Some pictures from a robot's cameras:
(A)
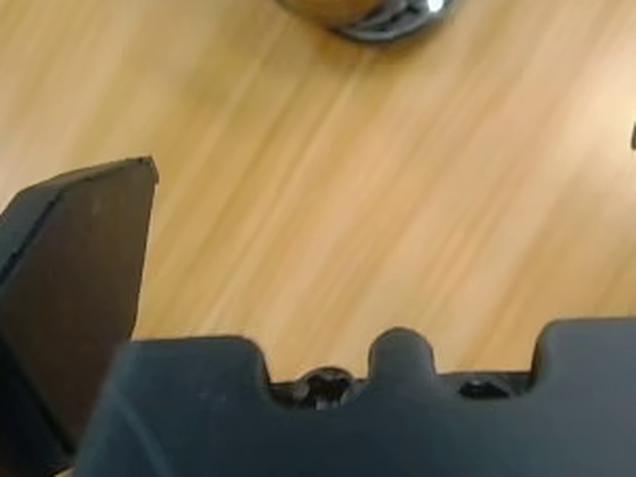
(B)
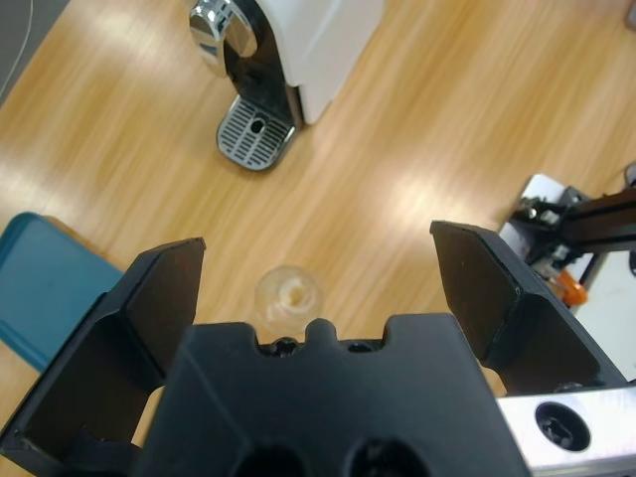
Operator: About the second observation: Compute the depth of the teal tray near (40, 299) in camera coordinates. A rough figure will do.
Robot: 0.39 m
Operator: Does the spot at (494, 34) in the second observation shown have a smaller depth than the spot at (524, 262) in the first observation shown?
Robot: No
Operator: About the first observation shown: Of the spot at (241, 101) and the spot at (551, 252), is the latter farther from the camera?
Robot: No
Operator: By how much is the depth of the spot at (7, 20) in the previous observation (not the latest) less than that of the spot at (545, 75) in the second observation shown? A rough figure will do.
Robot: 0.09 m
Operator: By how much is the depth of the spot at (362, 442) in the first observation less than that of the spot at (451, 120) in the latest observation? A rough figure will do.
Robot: 0.33 m
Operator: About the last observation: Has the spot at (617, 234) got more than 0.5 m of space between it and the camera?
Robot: No
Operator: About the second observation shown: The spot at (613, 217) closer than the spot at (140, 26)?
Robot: Yes
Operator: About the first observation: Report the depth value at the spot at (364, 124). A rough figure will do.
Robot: 0.24 m
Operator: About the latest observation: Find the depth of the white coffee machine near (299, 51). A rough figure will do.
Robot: 0.25 m
